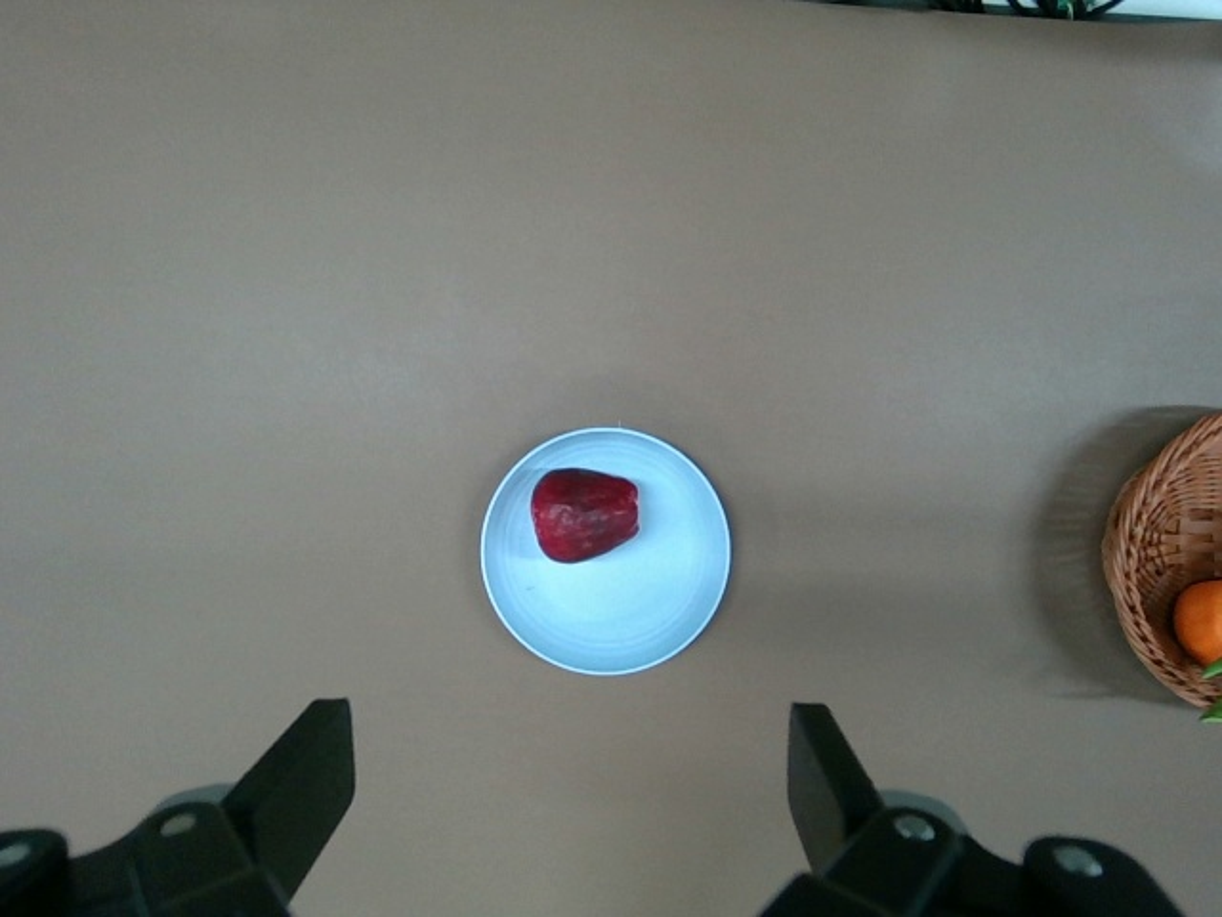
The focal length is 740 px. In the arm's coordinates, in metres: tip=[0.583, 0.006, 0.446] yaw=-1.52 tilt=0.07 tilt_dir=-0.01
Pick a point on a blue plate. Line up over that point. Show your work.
Blue plate: pixel (617, 612)
Spot straight below the gripper: (602, 543)
Error right in the image ~ 0.011 m
Error up in the image ~ -0.065 m
Image right, in the arm's axes = (cos(yaw), sin(yaw)) = (cos(-1.52), sin(-1.52)) = (0.051, -0.999)
Image up, in the arm's axes = (-sin(yaw), cos(yaw)) = (0.999, 0.051)
Move = error right * image right + error up * image up = 0.011 * (0.051, -0.999) + (-0.065) * (0.999, 0.051) = (-0.064, -0.014) m
New position = tip + move = (0.583, 0.006) + (-0.064, -0.014) = (0.519, -0.008) m
Distance to move = sqrt((-0.064)**2 + (-0.014)**2) = 0.066 m
Lined up before moving (within 0.02 m)? 0.066 >= 0.02, so no
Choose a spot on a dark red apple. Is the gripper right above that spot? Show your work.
Dark red apple: pixel (583, 511)
Spot straight below the gripper: (602, 543)
Error right in the image ~ -0.013 m
Error up in the image ~ 0.026 m
Image right, in the arm's axes = (cos(yaw), sin(yaw)) = (cos(-1.52), sin(-1.52)) = (0.051, -0.999)
Image up, in the arm's axes = (-sin(yaw), cos(yaw)) = (0.999, 0.051)
Move = error right * image right + error up * image up = -0.013 * (0.051, -0.999) + 0.026 * (0.999, 0.051) = (0.025, 0.014) m
New position = tip + move = (0.583, 0.006) + (0.025, 0.014) = (0.608, 0.020) m
Distance to move = sqrt(0.025**2 + 0.014**2) = 0.029 m
Lined up (within 0.02 m)? 0.029 >= 0.02, so no
